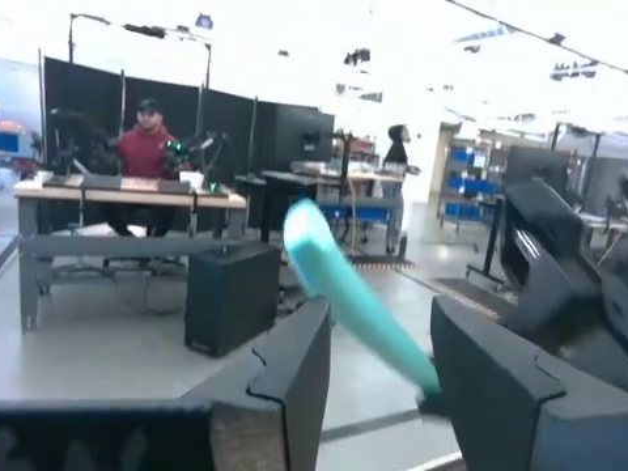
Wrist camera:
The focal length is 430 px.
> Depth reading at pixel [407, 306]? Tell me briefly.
Maybe 3.5 m.
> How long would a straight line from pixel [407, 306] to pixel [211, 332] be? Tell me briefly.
My estimate is 1.8 m.
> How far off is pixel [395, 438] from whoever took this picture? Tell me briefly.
1.9 m, roughly.
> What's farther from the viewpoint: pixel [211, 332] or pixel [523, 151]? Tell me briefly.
pixel [523, 151]
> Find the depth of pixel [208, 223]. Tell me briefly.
Depth: 2.9 m.
